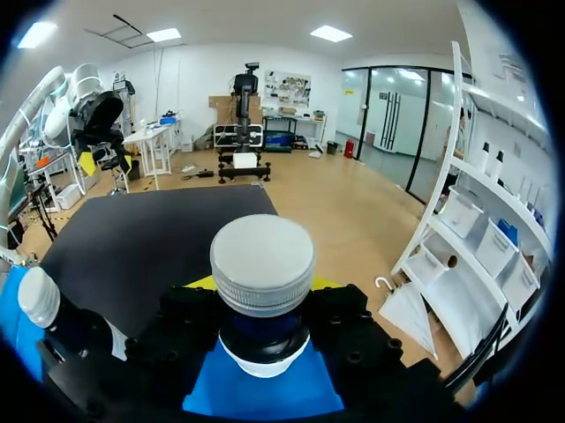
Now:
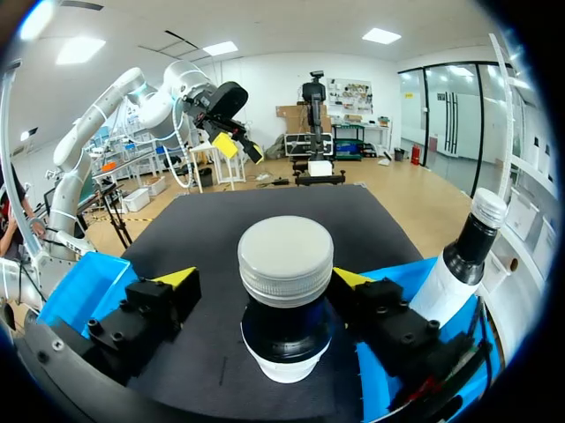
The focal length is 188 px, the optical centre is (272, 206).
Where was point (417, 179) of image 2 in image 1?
[348, 172]
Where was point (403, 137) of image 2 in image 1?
[338, 131]
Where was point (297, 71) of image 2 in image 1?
[234, 62]
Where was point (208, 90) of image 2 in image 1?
[94, 98]
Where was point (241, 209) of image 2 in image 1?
[131, 214]
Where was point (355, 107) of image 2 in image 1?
[290, 100]
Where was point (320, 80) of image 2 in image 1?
[255, 72]
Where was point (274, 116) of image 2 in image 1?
[206, 106]
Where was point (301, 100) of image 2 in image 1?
[232, 90]
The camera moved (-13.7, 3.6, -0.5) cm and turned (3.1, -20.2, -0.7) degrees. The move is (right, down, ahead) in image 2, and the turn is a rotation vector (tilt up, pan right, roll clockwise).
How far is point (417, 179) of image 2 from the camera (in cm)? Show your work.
In image 1: (348, 172)
Lens distortion: too large to triangulate
Depth ≈ 243.7 cm
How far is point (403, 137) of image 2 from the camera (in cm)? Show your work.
In image 1: (338, 131)
Lens distortion: too large to triangulate
Depth ≈ 363.3 cm
